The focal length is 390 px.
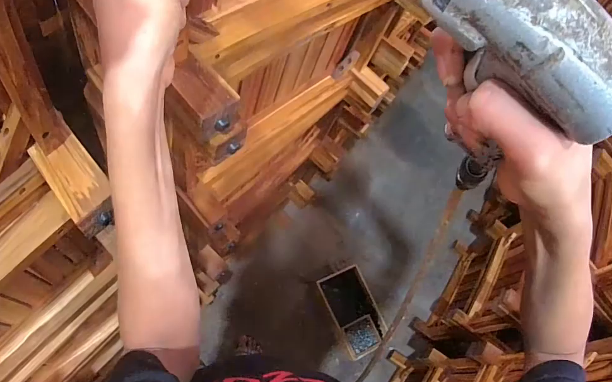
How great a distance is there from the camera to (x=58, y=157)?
0.28m

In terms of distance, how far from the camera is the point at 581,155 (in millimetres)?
154

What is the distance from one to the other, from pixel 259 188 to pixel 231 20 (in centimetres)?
65.6

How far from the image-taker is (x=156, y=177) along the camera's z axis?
0.25m

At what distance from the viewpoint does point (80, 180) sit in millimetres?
281

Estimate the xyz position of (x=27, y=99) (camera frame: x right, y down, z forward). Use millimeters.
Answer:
(-197, -61, 217)

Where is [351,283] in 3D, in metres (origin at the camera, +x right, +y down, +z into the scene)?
(0.185, 0.375, 1.540)

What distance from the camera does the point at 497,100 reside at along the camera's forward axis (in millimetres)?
145

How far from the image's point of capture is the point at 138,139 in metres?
0.22

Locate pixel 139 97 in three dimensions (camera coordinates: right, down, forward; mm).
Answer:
(-97, -53, 206)

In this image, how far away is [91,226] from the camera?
0.952ft

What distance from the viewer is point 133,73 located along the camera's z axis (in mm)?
200

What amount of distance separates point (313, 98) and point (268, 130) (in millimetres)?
137

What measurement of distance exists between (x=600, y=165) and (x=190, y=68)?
1.31 m

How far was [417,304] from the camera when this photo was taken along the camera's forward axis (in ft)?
5.38

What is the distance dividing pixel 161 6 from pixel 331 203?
158.8 centimetres
